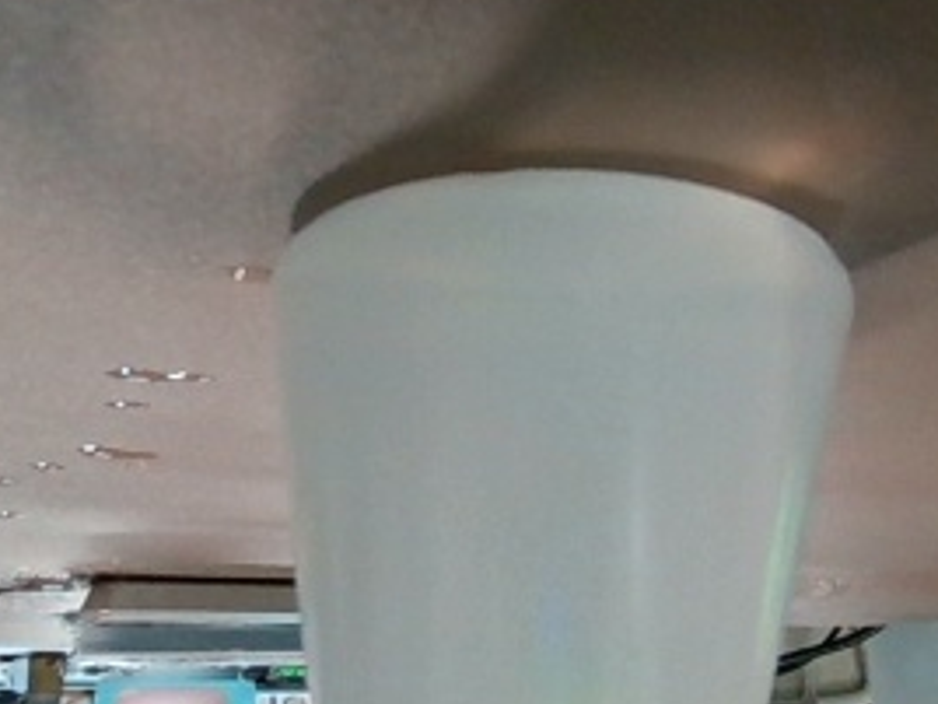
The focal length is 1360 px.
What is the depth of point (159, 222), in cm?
15.6
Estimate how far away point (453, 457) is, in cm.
13.2
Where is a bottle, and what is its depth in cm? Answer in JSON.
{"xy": [554, 632], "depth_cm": 13.0}
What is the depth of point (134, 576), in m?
0.67
